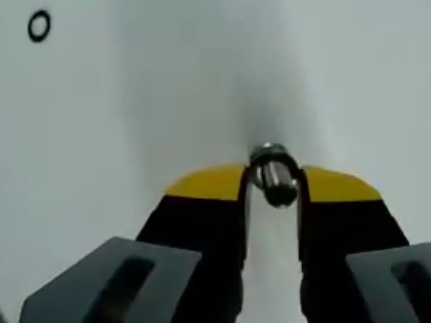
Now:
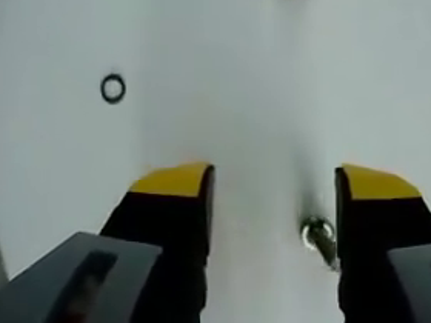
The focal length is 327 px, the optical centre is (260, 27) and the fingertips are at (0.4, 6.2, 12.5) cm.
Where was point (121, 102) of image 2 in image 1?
[47, 39]
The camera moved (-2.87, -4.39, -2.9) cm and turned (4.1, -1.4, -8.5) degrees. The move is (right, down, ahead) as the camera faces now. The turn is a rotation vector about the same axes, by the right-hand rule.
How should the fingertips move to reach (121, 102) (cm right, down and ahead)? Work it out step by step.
Same point in image 1: (47, 39)
Lens distortion: too large to triangulate
Estimated depth: about 18.5 cm
Right of the camera: about -8.6 cm
Down from the camera: about 4.6 cm
Offset = (right, down, depth) - fingertips = (-8.6, 4.6, 18.5) - (0.4, 6.2, 12.5) = (-9.0, -1.6, 6.0) cm
Between the fingers? no
